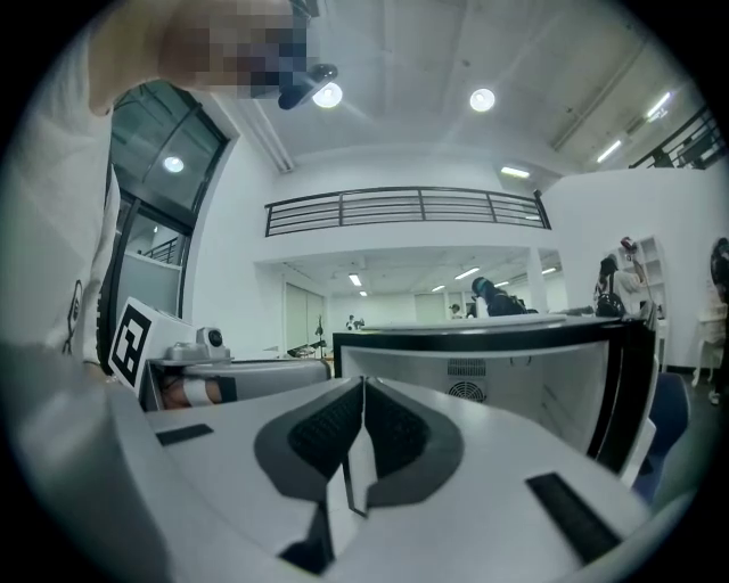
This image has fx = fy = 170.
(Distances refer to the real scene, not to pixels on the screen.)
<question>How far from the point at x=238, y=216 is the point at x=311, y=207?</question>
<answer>It comes to 1.36 metres.</answer>
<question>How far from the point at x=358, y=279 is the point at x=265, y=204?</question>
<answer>It comes to 2.76 metres.</answer>
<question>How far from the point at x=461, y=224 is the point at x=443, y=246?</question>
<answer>It comes to 0.59 metres.</answer>
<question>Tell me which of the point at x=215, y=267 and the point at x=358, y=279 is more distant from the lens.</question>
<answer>Looks like the point at x=358, y=279.</answer>
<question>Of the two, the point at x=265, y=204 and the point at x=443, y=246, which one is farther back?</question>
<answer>The point at x=265, y=204, it's more distant.</answer>
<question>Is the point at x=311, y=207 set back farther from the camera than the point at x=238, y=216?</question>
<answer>Yes.</answer>
